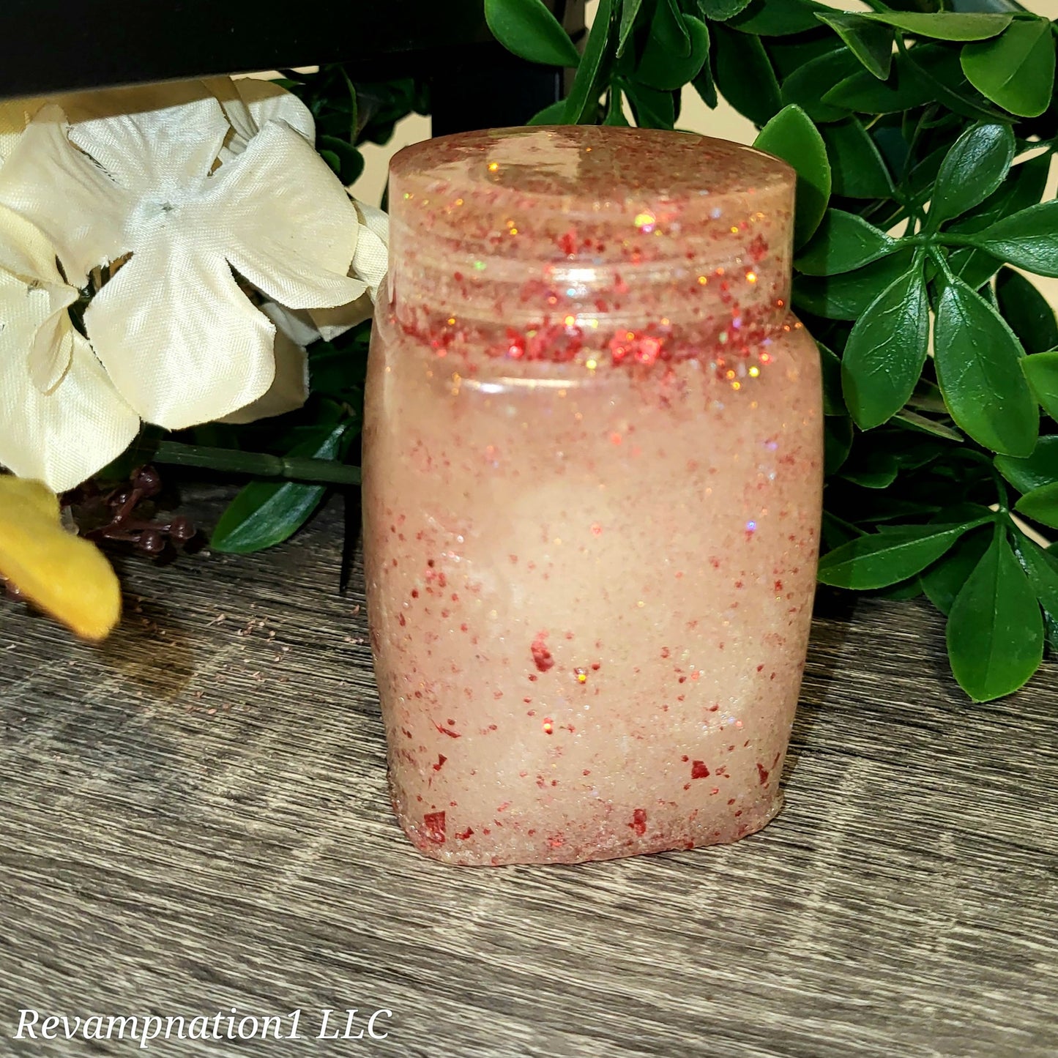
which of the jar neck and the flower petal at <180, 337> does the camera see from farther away flower petal
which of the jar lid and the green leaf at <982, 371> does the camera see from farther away green leaf
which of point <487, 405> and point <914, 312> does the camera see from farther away point <914, 312>
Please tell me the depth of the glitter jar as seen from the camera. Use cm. 23.3
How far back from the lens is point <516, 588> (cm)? 23.8
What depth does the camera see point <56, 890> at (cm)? 25.3
